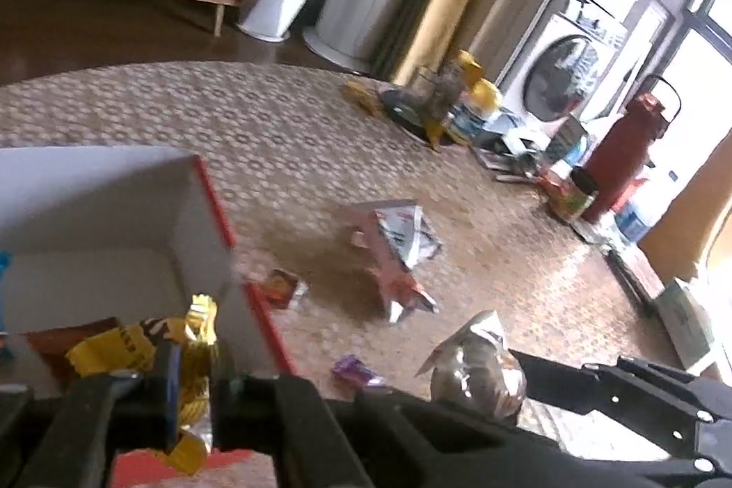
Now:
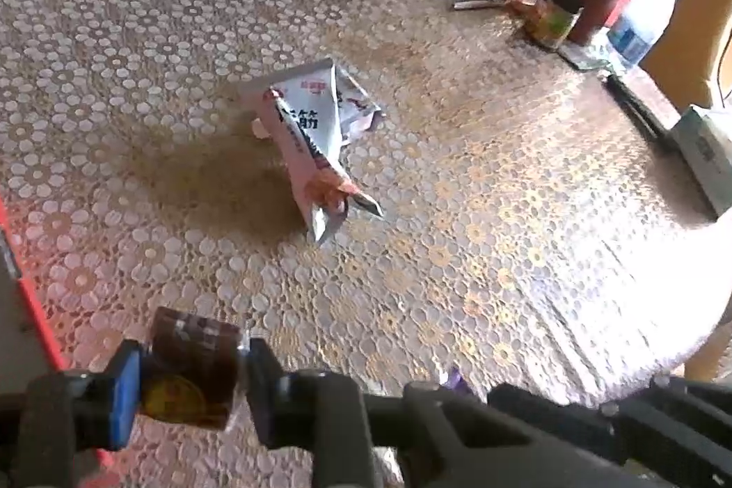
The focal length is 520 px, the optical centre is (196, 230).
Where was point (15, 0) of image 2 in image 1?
[175, 92]
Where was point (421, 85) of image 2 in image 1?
[466, 234]
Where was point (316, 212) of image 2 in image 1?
[394, 303]
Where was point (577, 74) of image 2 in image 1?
[584, 245]
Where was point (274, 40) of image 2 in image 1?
[367, 178]
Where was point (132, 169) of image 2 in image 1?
[267, 246]
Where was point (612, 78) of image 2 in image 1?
[612, 252]
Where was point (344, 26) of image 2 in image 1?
[415, 178]
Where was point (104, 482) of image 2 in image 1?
[237, 455]
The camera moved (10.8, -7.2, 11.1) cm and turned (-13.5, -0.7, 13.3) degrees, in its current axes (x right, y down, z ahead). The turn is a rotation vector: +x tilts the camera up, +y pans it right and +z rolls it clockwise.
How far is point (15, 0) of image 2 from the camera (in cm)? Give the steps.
In image 1: (175, 92)
Lens distortion: too large to triangulate
Estimated depth: about 46.5 cm
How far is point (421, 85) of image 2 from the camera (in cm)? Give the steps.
In image 1: (466, 234)
Lens distortion: too large to triangulate
Estimated depth: about 46.7 cm
